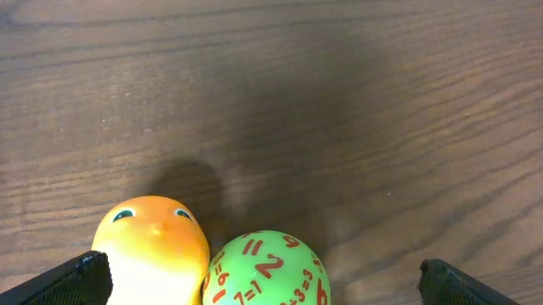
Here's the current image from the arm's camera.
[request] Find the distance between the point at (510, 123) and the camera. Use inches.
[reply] About 9.3 in from the camera.
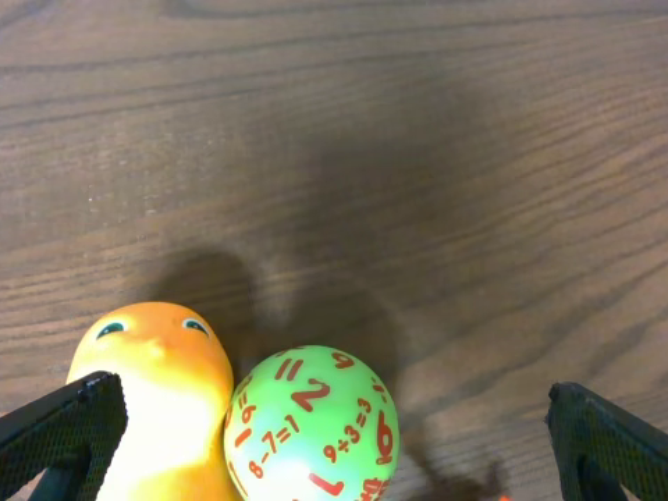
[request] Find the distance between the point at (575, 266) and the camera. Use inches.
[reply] About 8.8 in from the camera.
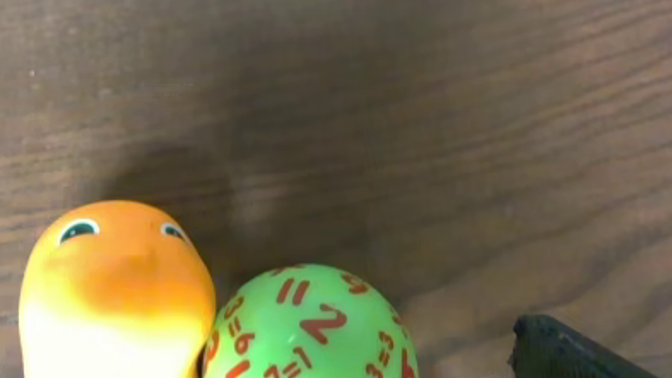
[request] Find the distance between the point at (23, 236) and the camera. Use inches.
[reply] About 8.1 in from the camera.
